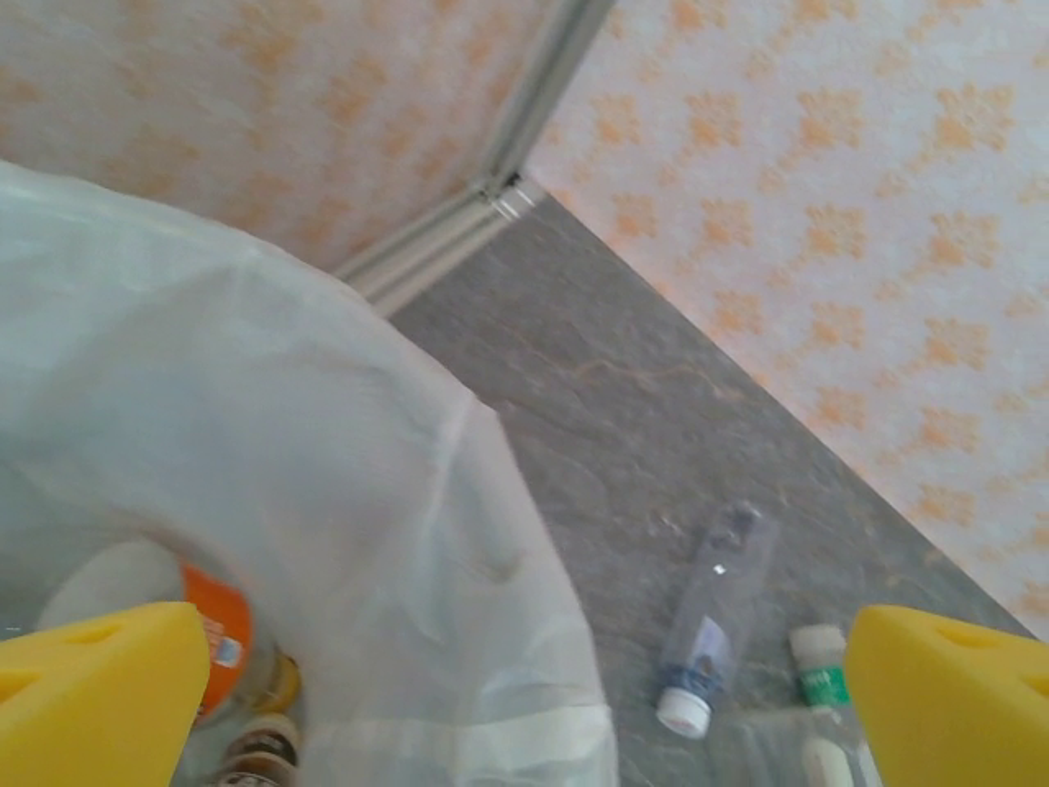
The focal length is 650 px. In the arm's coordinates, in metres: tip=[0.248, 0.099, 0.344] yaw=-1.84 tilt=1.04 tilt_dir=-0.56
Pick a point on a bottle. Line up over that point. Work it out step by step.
Bottle: pixel (708, 638)
Spot straight below the gripper: (273, 725)
Offset right in the picture ≈ 0.283 m
Offset up in the picture ≈ 0.060 m
Picture right, in the arm's axes = (cos(yaw), sin(yaw)) = (cos(-1.84), sin(-1.84)) = (-0.266, -0.964)
Picture up, in the arm's axes = (-sin(yaw), cos(yaw)) = (0.964, -0.266)
Move = offset right × picture right + offset up × picture up = 0.283 × (-0.266, -0.964) + 0.060 × (0.964, -0.266) = (-0.017, -0.289) m
Goal = tip + move = (0.248, 0.099) + (-0.017, -0.289) = (0.231, -0.190) m
Length of the move = √((-0.017)² + (-0.289)²) = 0.289 m
Already lined up (within 0.02 m)? 0.289 ≥ 0.02, so no
